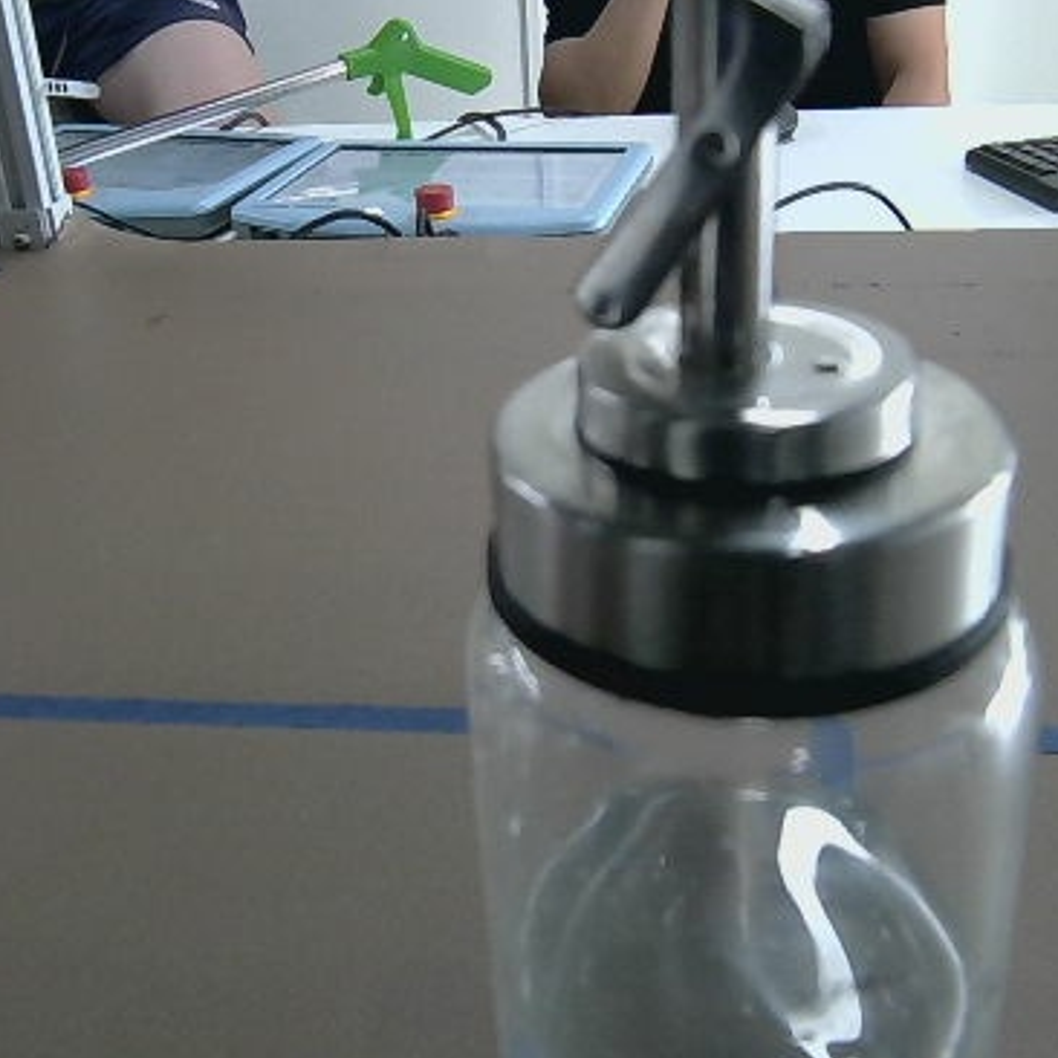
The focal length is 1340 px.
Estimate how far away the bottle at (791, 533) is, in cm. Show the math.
Real span ≈ 4.7 cm
Edge pixels: (492, 533), (1004, 533)
Span in the image = 1004 − 492 = 512 px
Distance = focal length × real span / span in the image = 1340 × 4.7 / 512 = 12.3 cm
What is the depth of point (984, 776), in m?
0.127
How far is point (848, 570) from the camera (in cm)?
11.3
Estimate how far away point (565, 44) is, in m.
1.600
